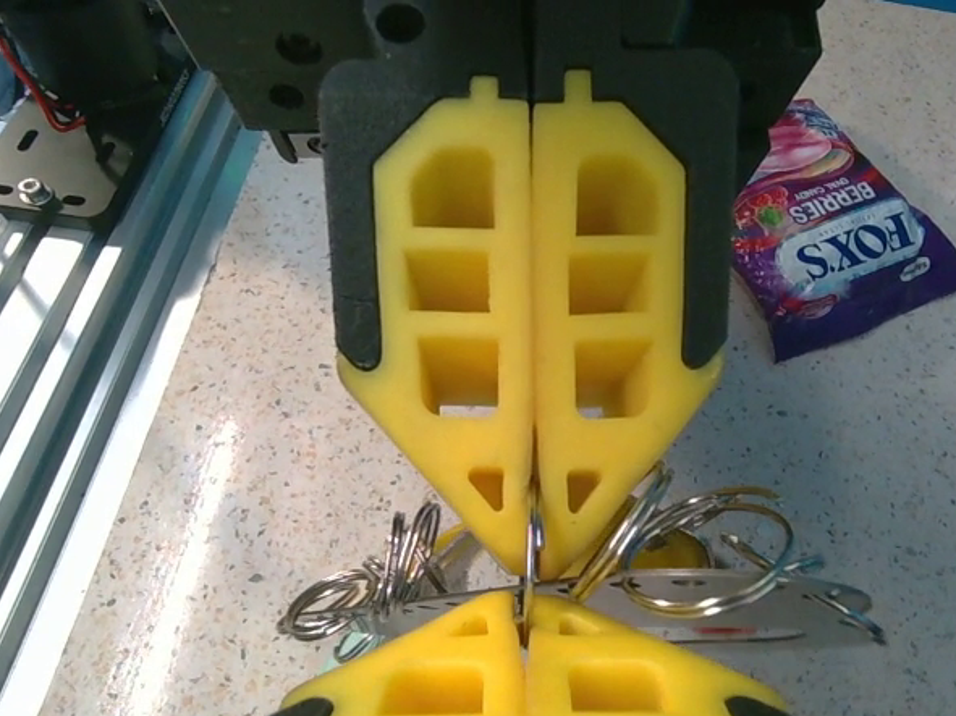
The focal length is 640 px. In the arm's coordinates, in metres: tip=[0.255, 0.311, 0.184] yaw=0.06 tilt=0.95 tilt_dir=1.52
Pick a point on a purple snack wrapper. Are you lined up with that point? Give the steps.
Purple snack wrapper: at (835, 257)
Going straight down, the gripper lands at: (459, 689)
Offset right in the picture: about 0.189 m
Offset up in the picture: about 0.205 m
Picture right, in the arm's axes = (cos(yaw), sin(yaw)) = (cos(0.06), sin(0.06)) = (0.998, 0.060)
Picture up, in the arm's axes = (-sin(yaw), cos(yaw)) = (-0.060, 0.998)
Move = offset right * picture right + offset up * picture up = 0.189 * (0.998, 0.060) + 0.205 * (-0.060, 0.998) = (0.176, 0.216) m
Goal = tip + move = (0.255, 0.311) + (0.176, 0.216) = (0.431, 0.527) m
Distance to move = sqrt(0.176^2 + 0.216^2) = 0.279 m
Lined up (within 0.02 m)? 0.279 >= 0.02, so no
